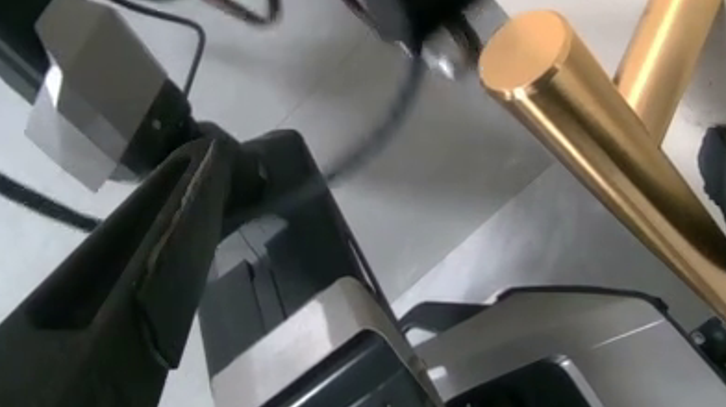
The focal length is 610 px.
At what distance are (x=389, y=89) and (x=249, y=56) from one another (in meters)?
0.169

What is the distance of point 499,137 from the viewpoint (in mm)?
815

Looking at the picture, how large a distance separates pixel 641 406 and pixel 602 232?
375 millimetres

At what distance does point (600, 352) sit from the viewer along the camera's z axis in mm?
504

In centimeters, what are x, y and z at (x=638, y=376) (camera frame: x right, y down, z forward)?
(22.1, 13.9, 47.6)

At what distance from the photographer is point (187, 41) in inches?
24.30

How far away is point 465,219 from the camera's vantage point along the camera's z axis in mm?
921

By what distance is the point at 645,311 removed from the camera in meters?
0.494

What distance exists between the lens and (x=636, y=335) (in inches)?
19.23

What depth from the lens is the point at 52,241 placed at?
648 mm

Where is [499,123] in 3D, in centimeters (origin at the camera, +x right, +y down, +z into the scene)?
(18.3, -10.9, 79.9)

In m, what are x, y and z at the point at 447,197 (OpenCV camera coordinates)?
(0.123, -0.010, 0.874)

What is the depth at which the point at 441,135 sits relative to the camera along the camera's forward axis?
0.788m

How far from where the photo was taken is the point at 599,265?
788 millimetres

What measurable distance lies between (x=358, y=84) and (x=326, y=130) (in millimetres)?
73
